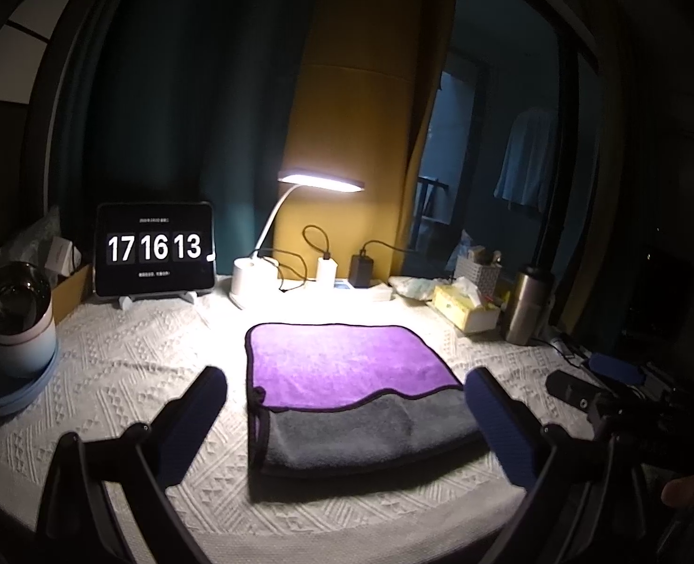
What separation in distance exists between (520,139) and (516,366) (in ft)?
6.42

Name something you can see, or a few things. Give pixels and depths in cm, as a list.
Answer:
- lit desk lamp [320, 183]: 41.9 cm
- white textured tablecloth [125, 375]: 26.4 cm
- tablet clock [156, 248]: 45.0 cm
- steel flask [526, 304]: 49.9 cm
- tissue box [465, 307]: 50.7 cm

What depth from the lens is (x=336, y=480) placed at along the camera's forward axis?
221 millimetres

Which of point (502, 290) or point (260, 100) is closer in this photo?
point (260, 100)

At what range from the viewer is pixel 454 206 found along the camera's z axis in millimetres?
2383

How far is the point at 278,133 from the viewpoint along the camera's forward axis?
519 mm

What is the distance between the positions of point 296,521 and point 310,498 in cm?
2.9

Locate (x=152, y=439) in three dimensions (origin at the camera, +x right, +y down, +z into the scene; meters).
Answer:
(-0.057, 0.046, 0.061)

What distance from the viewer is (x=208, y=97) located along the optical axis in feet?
1.42

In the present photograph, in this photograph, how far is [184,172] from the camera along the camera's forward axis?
1.603 feet

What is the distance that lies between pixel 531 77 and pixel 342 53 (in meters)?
2.10

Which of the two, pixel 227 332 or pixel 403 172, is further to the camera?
pixel 403 172

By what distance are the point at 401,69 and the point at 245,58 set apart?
1.038 feet

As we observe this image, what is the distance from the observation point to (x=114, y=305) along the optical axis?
39.1 centimetres

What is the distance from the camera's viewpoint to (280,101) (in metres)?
0.49

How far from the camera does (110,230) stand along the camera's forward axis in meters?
0.39

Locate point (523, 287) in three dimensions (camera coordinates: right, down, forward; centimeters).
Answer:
(35.5, 1.0, 50.2)

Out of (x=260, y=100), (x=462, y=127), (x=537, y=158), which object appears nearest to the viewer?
(x=260, y=100)
